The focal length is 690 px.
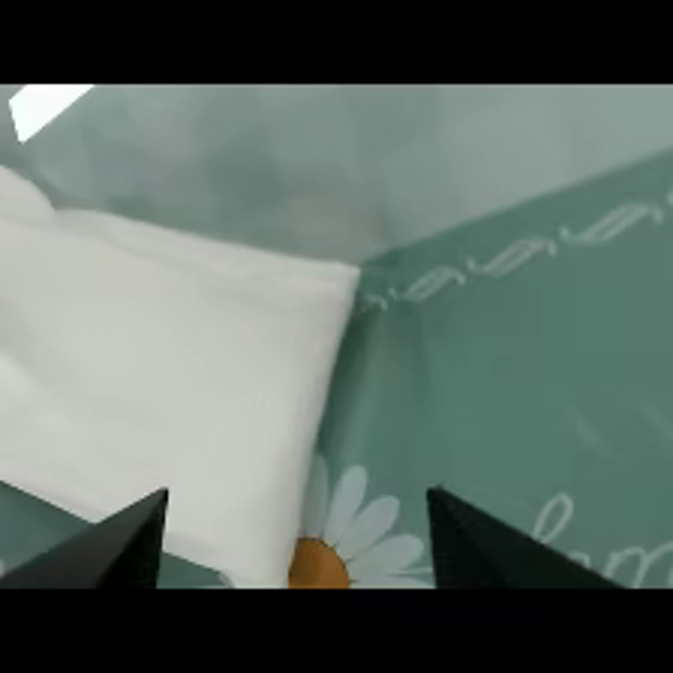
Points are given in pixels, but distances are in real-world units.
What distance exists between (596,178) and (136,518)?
0.615ft

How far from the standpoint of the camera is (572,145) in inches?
9.46

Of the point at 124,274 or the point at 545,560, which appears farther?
the point at 124,274

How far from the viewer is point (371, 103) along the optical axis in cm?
28.4

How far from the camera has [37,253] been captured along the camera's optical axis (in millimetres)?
392

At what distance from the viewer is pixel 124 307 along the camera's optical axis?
14.77 inches

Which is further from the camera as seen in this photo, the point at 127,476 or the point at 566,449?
the point at 127,476

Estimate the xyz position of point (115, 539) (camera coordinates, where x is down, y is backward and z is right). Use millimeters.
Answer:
(37, -156, -40)

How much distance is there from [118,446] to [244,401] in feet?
0.294

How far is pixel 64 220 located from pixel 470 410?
10.08 inches

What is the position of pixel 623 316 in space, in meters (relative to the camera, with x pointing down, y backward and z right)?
(-0.019, -0.234, 0.112)

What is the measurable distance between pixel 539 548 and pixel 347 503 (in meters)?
0.160

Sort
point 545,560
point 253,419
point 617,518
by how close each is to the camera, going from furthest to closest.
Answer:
point 253,419 → point 617,518 → point 545,560

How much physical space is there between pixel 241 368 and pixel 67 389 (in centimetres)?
11.6

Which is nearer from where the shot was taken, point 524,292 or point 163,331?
point 524,292

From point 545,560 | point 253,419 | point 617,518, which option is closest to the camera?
point 545,560

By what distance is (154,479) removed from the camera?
1.222 feet

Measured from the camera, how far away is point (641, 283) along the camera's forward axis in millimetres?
230

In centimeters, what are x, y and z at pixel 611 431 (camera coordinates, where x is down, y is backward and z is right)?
(2.0, -23.9, 11.0)

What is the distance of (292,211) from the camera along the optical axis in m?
0.310

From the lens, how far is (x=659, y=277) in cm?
22.7

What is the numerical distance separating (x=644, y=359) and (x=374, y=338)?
10.4 cm

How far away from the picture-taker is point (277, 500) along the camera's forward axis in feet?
1.088
